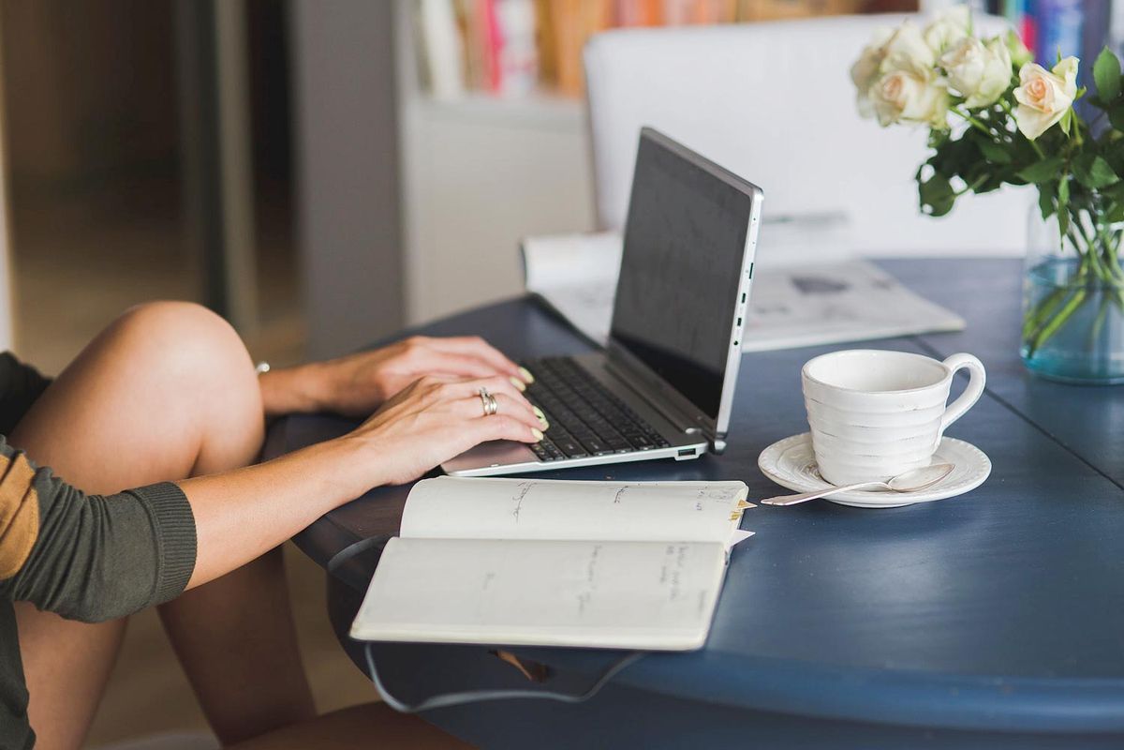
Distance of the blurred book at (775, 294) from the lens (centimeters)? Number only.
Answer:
174.9
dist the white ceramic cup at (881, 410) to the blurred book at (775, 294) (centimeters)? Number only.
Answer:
51.6
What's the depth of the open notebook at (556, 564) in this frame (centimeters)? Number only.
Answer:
116.0
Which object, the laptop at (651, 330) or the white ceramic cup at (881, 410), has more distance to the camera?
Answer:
laptop
